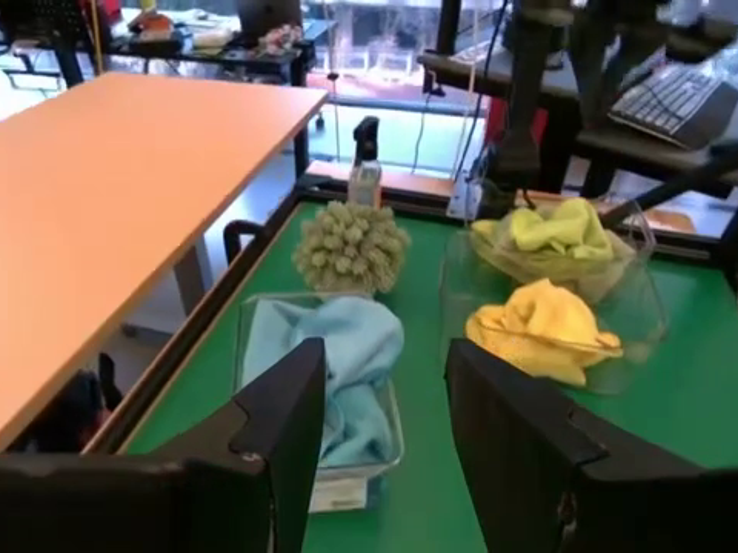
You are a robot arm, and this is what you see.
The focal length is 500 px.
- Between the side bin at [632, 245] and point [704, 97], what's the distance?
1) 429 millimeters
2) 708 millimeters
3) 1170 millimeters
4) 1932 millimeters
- 2)
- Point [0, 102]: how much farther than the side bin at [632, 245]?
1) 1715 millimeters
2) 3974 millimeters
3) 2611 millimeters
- 3)
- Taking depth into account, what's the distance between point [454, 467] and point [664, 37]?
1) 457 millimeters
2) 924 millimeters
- 1)
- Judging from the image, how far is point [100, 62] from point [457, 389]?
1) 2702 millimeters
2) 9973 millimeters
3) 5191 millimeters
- 1)
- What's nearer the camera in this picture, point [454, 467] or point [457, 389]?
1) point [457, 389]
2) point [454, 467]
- 1)
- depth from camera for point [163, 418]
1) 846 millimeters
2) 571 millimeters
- 2)
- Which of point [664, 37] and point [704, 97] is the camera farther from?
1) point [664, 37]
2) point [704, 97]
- 2)
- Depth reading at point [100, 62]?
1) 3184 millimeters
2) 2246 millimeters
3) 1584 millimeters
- 2)
